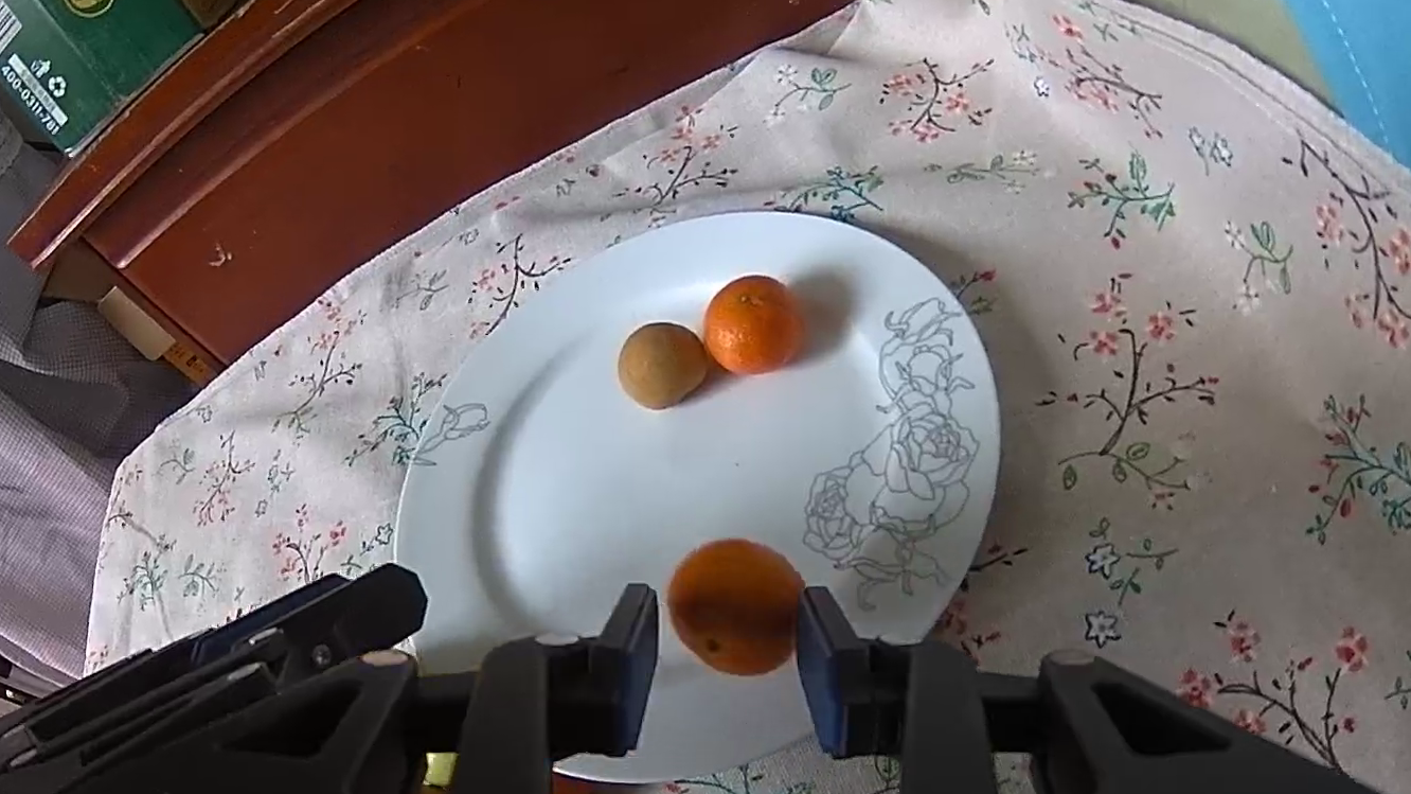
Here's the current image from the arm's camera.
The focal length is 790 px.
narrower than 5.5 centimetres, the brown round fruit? Yes.
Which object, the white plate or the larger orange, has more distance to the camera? The white plate.
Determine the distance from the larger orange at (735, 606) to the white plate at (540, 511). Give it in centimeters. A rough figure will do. 14 centimetres.
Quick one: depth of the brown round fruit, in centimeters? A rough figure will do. 25 centimetres.
